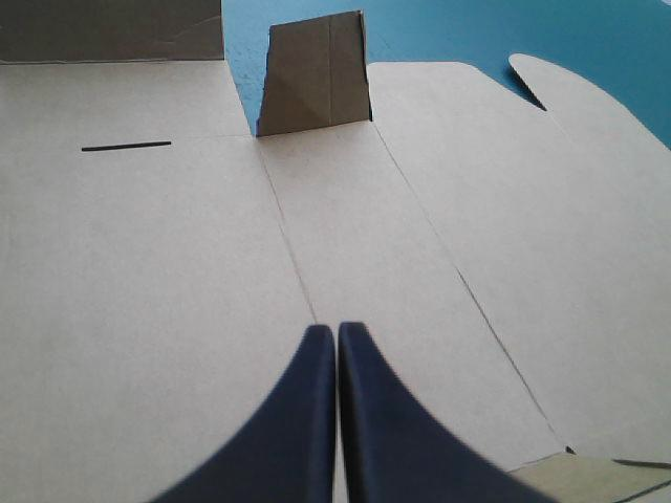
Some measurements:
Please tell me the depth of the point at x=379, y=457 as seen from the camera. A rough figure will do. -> 7 centimetres
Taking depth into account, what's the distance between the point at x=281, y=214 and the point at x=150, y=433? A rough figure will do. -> 16 centimetres
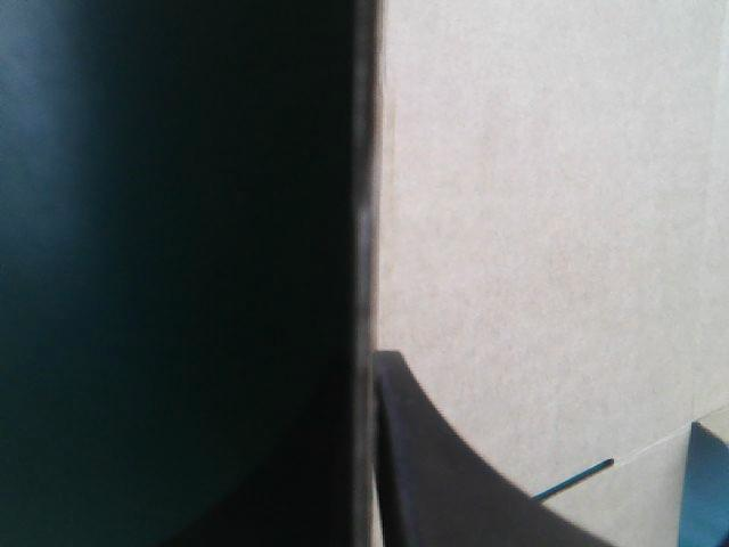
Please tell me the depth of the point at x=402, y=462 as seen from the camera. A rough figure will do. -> 8 centimetres
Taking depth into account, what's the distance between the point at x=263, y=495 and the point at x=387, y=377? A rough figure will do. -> 4 centimetres
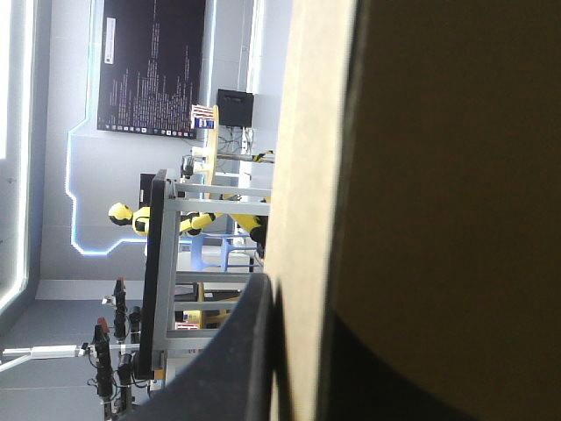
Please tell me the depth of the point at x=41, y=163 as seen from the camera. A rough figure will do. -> 634 centimetres
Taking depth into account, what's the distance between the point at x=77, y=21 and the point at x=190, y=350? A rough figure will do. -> 556 centimetres
